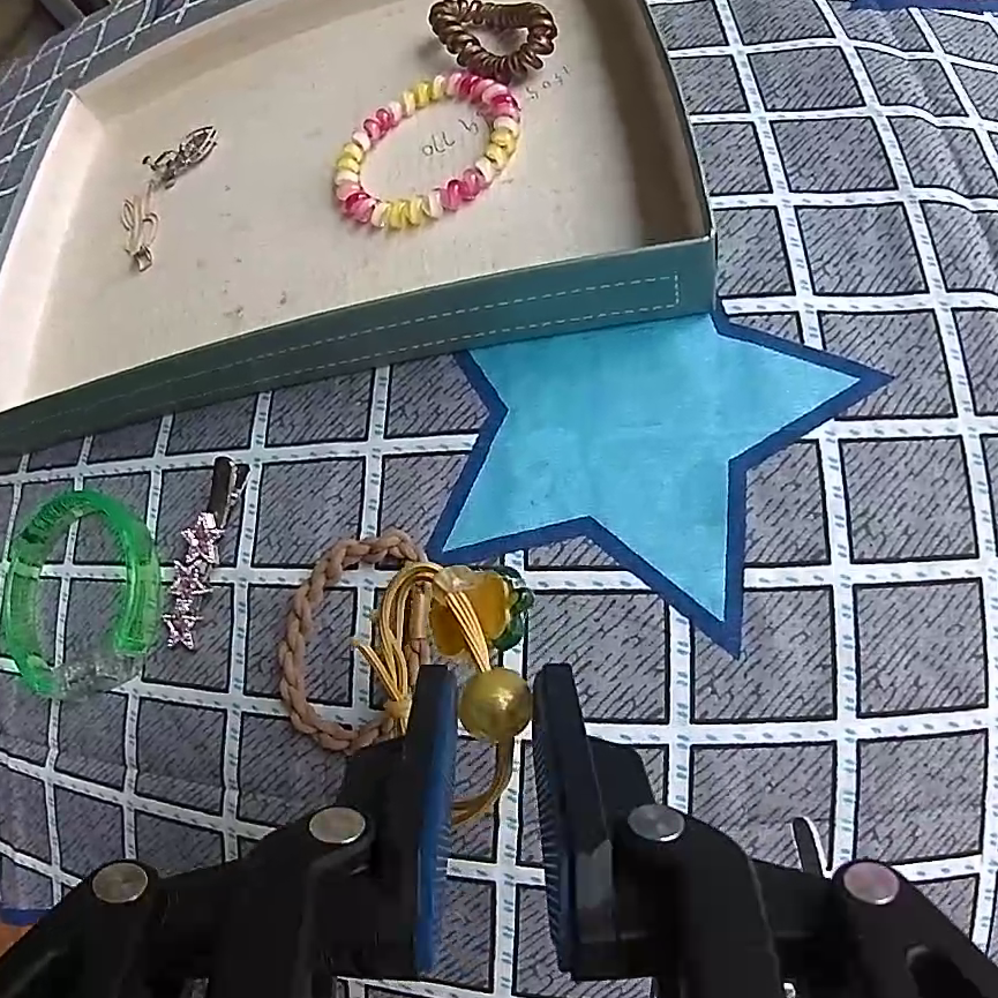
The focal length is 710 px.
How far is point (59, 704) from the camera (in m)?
0.22
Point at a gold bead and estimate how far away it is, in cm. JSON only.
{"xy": [497, 699], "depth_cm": 11.6}
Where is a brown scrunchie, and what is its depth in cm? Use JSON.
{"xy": [452, 17], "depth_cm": 22.4}
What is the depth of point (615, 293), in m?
0.18
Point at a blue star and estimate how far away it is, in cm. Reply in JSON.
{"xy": [625, 439], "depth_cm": 19.0}
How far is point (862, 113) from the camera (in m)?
0.19
